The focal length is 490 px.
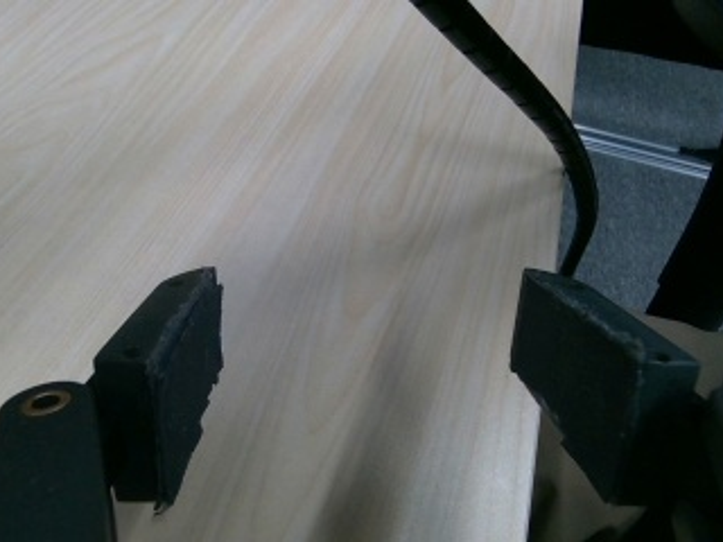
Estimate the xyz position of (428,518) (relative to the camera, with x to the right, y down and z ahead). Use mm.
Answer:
(19, 72, 143)

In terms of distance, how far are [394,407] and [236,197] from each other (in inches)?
4.37

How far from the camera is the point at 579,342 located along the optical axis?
0.279 ft

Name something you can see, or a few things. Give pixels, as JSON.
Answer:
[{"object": "ribbed black cable", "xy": [525, 102]}]

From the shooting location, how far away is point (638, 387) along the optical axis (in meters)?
0.072

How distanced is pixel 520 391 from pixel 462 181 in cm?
9.9

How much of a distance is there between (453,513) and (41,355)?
144 mm

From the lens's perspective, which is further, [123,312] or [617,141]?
[617,141]

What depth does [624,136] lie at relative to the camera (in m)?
1.202

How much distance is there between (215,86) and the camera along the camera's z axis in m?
0.253

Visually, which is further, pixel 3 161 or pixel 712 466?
pixel 3 161

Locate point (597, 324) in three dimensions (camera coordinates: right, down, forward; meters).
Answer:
(0.038, 0.009, 0.081)

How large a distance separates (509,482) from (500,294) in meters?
0.068

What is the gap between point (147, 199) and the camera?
20.4cm

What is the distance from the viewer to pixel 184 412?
0.078 meters

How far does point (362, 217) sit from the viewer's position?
208mm

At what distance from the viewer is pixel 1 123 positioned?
0.740ft

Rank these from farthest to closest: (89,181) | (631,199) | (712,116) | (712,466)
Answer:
(712,116), (631,199), (89,181), (712,466)
